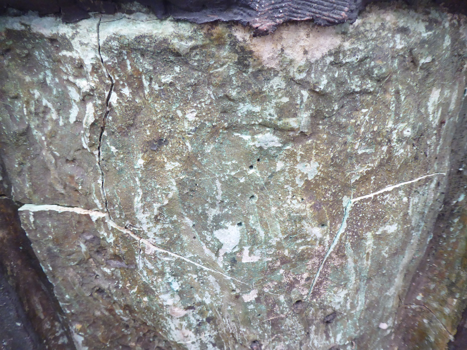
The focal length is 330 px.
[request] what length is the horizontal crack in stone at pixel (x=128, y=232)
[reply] around 280 mm
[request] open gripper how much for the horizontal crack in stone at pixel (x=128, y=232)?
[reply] around 6 mm
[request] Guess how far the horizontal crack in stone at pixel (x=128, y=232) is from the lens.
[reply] around 339 mm
